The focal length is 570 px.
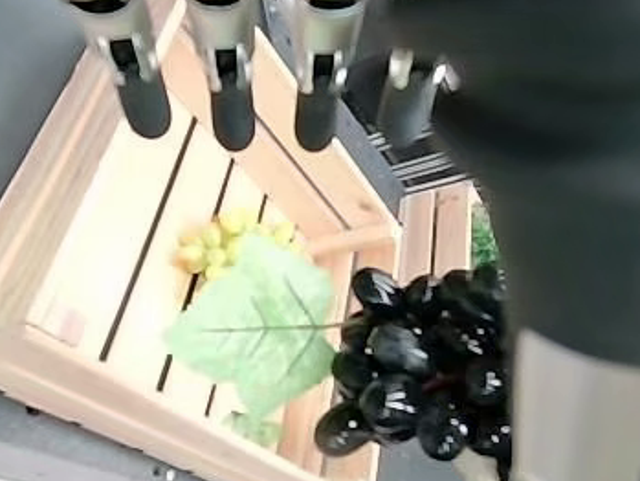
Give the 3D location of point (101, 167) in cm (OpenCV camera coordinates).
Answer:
(-12.9, -4.2, 34.5)

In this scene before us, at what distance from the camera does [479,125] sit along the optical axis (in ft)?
0.222

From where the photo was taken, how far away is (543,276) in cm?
7.3

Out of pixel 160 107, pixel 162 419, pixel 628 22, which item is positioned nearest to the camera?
pixel 628 22

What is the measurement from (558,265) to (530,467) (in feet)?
0.140

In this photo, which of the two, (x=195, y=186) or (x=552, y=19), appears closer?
(x=552, y=19)

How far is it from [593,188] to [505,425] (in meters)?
0.200

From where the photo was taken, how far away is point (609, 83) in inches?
2.20

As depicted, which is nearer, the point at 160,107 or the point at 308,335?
the point at 160,107

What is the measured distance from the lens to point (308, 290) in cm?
25.4

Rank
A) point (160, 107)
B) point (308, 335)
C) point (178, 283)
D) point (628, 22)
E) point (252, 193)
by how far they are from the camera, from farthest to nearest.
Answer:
point (252, 193)
point (178, 283)
point (308, 335)
point (160, 107)
point (628, 22)

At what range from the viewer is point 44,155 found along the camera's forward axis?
0.429 metres

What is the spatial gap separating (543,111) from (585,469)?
0.187 ft

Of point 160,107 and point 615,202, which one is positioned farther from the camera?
point 160,107

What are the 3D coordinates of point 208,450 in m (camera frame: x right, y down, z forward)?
(-0.080, 0.149, 0.389)

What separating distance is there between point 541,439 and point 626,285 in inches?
1.34

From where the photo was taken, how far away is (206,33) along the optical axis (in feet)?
0.520

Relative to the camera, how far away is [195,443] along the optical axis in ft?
1.253

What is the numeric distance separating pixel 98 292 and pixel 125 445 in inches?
4.86

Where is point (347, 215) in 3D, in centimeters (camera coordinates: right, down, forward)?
(3.0, -2.6, 66.8)

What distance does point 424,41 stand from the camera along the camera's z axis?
6.7 centimetres

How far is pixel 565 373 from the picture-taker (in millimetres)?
78
